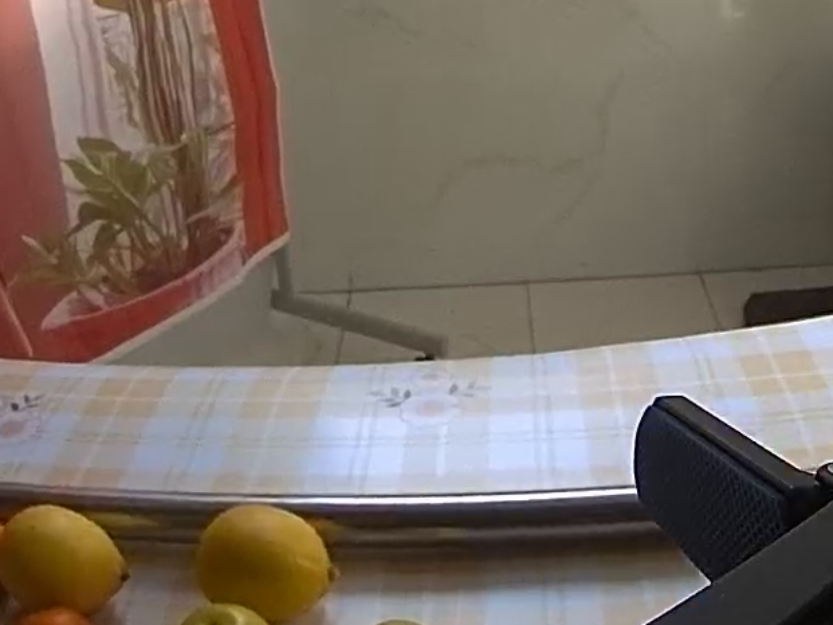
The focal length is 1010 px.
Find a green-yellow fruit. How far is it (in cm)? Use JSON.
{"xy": [262, 557], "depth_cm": 42.6}
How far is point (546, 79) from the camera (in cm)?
150.2
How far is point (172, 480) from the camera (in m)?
0.553
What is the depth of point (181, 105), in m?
1.285
